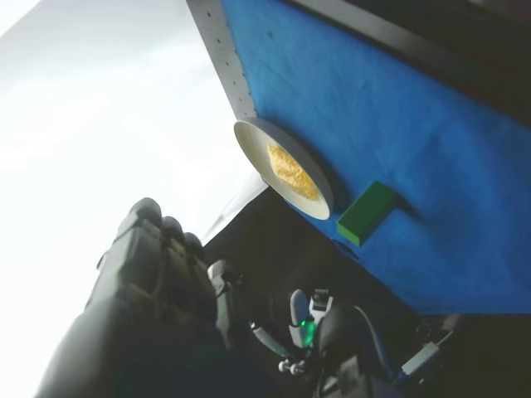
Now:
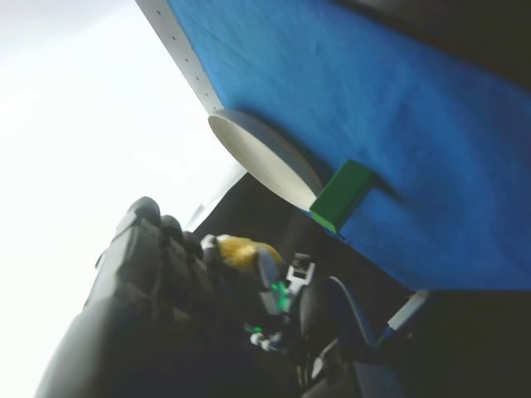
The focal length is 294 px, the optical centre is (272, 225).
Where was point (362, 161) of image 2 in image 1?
[389, 183]
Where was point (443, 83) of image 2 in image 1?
[470, 124]
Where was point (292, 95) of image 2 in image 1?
[332, 122]
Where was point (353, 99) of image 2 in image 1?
[389, 130]
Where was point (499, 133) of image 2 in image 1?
[514, 168]
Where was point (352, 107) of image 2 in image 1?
[387, 136]
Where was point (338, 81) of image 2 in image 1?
[378, 114]
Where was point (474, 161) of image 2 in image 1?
[491, 189]
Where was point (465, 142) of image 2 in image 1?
[484, 172]
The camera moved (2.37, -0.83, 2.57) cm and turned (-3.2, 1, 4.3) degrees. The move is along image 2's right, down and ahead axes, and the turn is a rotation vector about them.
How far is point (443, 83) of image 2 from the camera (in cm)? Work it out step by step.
In image 1: (470, 124)
Lens distortion: too large to triangulate
Depth ≈ 11.7 cm
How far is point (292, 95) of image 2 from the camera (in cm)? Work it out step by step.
In image 1: (332, 122)
Lens distortion: small
Corrected for the turn = (332, 122) rotated by (3.2, -1, -4.3) degrees = (319, 99)
Shift in x = 319 − 292 = 27 px
Pixels from centre = 319 − 272 = 47 px
Depth = (focal length × move right − pixels from centre × move ahead) / shift = (294 × 2.37 − 47 × 2.57) / 27 = (696.78 − 120.79) / 27 = 575.99 / 27 = 21.3 cm
